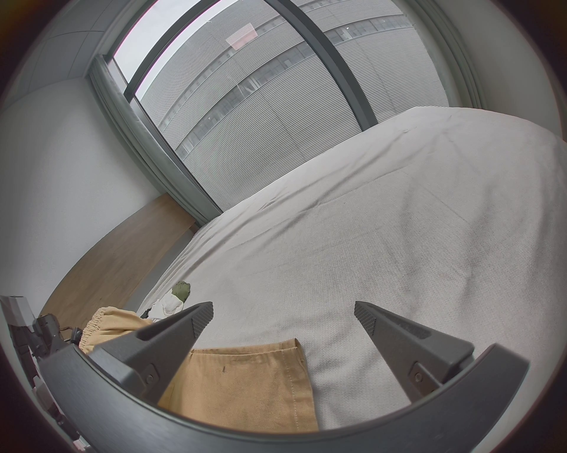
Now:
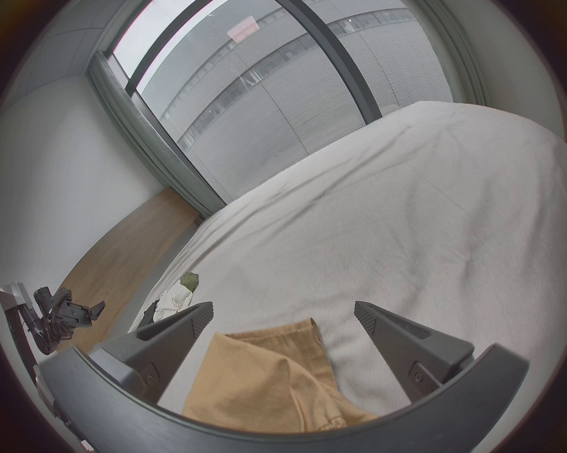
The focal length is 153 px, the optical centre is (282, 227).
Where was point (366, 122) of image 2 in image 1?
[362, 129]
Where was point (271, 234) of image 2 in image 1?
[262, 244]
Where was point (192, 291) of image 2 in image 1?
[183, 301]
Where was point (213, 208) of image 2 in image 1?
[209, 215]
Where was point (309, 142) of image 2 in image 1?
[305, 150]
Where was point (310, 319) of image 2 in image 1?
[294, 340]
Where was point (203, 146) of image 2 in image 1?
[199, 153]
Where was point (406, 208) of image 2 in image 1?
[401, 219]
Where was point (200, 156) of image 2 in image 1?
[196, 163]
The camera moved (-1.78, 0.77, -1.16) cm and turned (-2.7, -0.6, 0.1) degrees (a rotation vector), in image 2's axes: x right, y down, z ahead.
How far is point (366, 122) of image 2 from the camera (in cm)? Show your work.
Match in image 1: (362, 129)
Lens distortion: too large to triangulate
Estimated depth ≈ 85.4 cm
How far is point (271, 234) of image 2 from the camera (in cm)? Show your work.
Match in image 1: (262, 244)
Lens distortion: small
Without the rotation = (262, 244) rotated by (2.7, 0.6, -0.1) degrees = (264, 237)
Shift in x = 264 − 271 = -7 px, too small to triangulate
Estimated depth ≈ 40.0 cm
